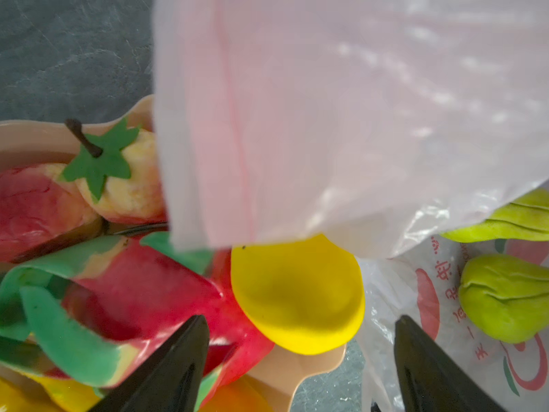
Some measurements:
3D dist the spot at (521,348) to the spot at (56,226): 40 cm
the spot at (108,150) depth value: 13 cm
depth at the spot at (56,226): 13 cm
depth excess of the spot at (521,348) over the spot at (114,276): 9 cm
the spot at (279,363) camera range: 19 cm
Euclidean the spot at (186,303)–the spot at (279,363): 11 cm
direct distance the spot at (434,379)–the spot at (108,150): 16 cm
